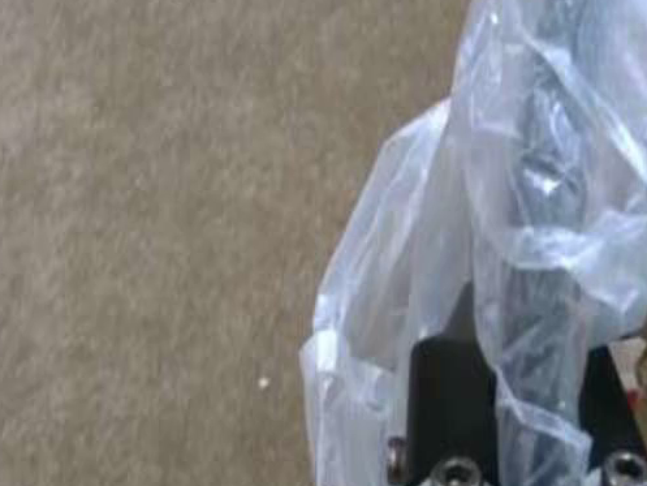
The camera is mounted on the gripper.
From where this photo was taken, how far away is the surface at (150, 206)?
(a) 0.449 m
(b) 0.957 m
(a)
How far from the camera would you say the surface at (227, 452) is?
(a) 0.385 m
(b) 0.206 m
(a)
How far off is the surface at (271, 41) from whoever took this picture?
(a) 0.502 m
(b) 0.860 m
(a)
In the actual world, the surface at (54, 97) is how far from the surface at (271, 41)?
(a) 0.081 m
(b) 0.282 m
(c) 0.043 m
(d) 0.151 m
(d)
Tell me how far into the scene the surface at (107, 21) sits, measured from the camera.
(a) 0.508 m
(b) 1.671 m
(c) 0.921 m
(a)
